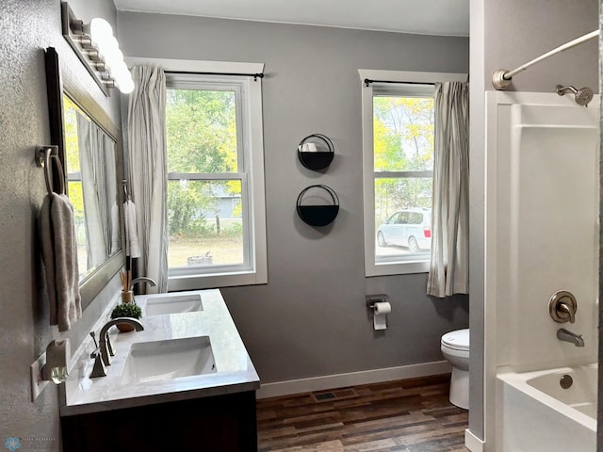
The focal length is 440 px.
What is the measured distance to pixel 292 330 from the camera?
3168 mm

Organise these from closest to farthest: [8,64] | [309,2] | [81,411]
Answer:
[8,64], [81,411], [309,2]

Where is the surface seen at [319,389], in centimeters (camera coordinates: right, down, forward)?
(13, 119, 322)

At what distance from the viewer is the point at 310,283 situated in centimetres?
319

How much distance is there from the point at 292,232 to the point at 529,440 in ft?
5.99

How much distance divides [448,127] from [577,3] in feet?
3.63

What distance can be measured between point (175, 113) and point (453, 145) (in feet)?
6.64

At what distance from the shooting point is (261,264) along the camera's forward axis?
10.1 feet

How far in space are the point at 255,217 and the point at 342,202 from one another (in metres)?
0.64

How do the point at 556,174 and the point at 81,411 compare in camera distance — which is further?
the point at 556,174

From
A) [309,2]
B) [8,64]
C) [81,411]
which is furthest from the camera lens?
[309,2]

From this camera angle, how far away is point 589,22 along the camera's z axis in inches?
94.0

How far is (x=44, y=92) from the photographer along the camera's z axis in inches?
46.8

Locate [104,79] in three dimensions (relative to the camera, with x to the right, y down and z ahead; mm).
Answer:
(-923, -685, 2066)

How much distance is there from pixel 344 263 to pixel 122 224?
1538 mm

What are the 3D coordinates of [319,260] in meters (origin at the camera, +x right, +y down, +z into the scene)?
(0.13, 0.25, 3.20)

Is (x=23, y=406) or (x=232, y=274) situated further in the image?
(x=232, y=274)

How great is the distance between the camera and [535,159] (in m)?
2.32

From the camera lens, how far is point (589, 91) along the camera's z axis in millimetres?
2279

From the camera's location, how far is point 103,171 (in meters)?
2.04

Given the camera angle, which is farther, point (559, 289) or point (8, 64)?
point (559, 289)

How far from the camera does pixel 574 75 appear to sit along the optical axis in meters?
2.38

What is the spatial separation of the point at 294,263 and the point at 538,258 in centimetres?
154
